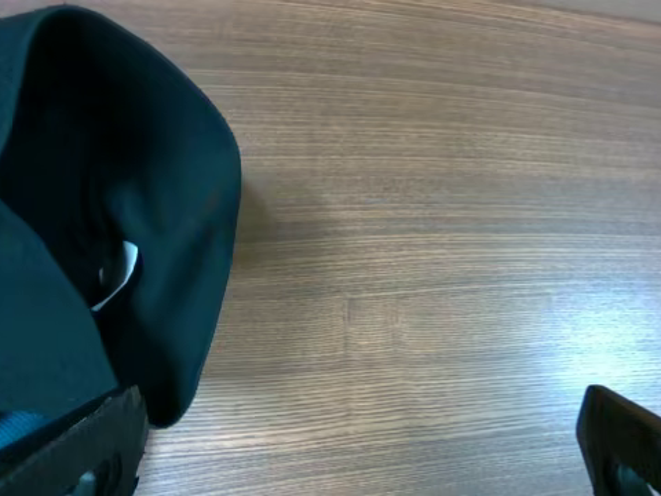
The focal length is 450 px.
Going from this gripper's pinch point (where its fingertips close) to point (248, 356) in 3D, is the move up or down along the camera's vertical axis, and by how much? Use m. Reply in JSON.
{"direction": "down", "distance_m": 0.040}

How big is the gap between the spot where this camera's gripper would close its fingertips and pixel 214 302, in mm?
119

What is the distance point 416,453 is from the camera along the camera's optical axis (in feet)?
1.01

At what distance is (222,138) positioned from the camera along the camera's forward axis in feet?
0.62

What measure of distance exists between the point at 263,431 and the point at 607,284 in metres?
0.30

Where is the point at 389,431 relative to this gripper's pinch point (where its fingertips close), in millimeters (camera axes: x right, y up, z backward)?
(35, -95, -215)

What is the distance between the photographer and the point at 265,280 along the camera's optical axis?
0.32 m

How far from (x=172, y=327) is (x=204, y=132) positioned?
0.271 ft

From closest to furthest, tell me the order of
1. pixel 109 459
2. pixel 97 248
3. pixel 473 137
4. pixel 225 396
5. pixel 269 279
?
pixel 109 459 < pixel 97 248 < pixel 225 396 < pixel 269 279 < pixel 473 137

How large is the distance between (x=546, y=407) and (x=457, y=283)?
0.12 meters

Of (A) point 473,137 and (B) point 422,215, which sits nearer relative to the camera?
(B) point 422,215

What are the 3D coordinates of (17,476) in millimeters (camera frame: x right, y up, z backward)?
(-43, -32, -65)

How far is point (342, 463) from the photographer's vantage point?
0.30 metres

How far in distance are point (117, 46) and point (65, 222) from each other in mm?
67

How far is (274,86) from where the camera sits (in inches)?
14.12

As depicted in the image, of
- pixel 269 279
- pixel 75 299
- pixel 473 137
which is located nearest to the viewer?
pixel 75 299

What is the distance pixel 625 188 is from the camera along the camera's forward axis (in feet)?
1.27

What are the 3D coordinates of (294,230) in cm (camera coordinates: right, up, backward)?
(-2.6, 1.3, -33.4)

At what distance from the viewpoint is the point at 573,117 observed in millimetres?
396

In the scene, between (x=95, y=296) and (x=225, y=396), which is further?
(x=225, y=396)

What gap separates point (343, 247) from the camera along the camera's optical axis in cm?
33.7

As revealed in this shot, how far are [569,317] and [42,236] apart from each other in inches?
13.97

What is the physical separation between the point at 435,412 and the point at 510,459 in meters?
0.07

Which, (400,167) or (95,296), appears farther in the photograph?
(400,167)

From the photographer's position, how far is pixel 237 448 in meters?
0.29

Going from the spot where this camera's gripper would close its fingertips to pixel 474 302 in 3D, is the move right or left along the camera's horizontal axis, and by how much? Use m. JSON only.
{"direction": "right", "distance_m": 0.106}

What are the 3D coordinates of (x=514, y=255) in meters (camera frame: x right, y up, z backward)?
(0.151, -0.006, -0.355)
